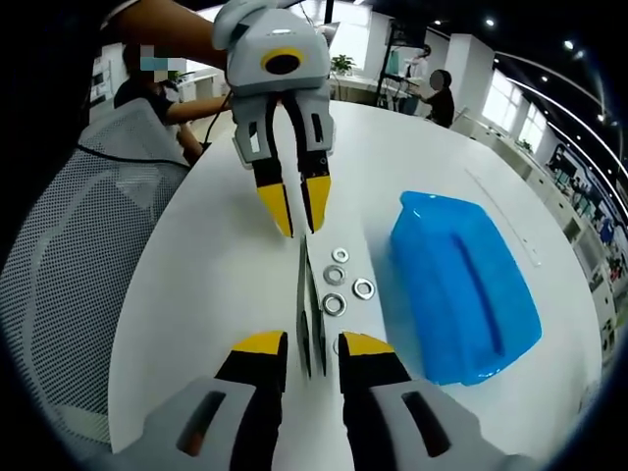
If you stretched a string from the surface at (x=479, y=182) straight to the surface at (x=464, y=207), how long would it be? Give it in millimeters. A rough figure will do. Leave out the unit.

299

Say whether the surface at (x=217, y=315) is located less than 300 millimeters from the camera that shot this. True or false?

true

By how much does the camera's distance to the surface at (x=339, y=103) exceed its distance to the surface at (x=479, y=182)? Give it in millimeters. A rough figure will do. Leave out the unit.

264

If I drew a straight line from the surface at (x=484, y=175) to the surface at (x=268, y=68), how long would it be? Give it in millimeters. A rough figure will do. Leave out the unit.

578

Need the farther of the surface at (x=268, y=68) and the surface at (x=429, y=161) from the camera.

surface at (x=429, y=161)

